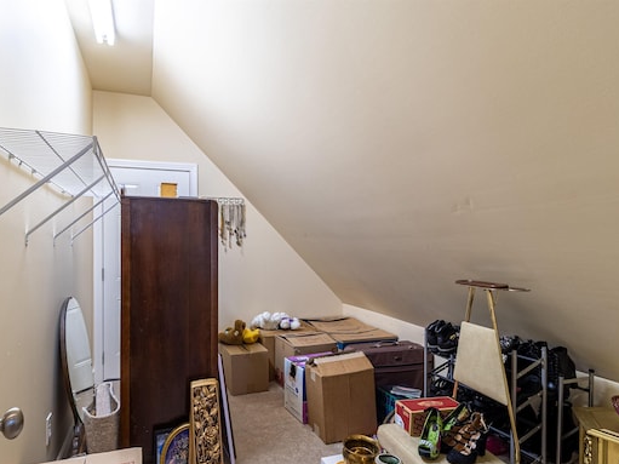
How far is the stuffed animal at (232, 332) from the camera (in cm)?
344.5
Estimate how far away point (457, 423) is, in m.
1.655
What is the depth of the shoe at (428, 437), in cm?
164.2
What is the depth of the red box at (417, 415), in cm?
187.6
